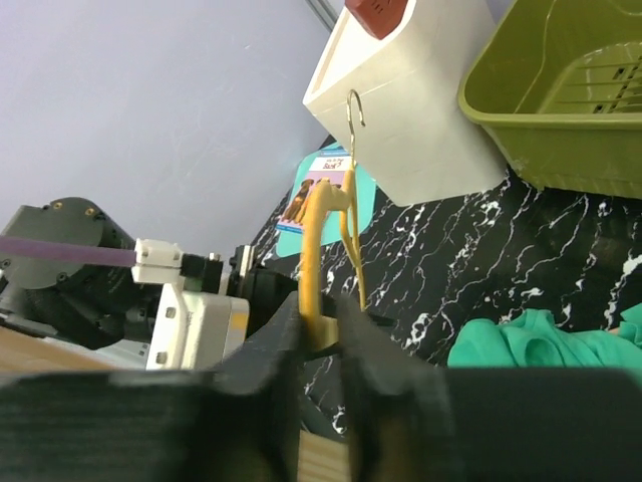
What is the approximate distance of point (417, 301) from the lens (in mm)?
564

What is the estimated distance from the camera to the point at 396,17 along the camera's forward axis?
0.489 meters

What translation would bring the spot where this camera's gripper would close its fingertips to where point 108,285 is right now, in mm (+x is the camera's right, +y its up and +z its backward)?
(-118, -3, -67)

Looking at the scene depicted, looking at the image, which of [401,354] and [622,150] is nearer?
[401,354]

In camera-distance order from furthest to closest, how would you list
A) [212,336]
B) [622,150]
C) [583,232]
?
[583,232] → [622,150] → [212,336]

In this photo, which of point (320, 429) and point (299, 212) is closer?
point (320, 429)

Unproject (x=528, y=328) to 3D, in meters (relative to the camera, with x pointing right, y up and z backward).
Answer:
(0.199, -0.082, -0.381)

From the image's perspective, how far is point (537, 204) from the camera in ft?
1.711

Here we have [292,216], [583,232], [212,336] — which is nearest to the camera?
[212,336]

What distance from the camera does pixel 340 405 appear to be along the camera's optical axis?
55.8 cm

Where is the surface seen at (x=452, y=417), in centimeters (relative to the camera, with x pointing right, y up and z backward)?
(1.0, -1.4, -3.1)

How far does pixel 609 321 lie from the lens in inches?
15.75

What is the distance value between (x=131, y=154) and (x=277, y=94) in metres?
0.352

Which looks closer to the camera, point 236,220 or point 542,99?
point 542,99

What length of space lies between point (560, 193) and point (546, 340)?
24.2 centimetres

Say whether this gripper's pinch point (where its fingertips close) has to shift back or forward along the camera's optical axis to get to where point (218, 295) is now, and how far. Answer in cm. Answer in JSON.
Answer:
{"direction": "forward", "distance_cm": 2.4}

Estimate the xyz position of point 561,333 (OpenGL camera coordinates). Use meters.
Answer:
(0.217, -0.081, -0.358)

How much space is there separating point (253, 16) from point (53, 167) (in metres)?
0.511

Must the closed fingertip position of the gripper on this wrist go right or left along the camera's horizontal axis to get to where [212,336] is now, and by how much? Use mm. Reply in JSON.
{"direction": "left", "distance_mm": 47}

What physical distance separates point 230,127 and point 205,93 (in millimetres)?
86

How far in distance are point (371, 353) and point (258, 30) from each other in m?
0.934

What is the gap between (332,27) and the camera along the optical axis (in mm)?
940

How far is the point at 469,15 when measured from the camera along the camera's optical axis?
20.88 inches

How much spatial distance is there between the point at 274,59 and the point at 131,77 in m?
0.312

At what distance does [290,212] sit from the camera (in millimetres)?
912

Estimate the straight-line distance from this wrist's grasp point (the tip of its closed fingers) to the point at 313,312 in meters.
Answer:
0.023

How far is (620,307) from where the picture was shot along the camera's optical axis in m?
0.400
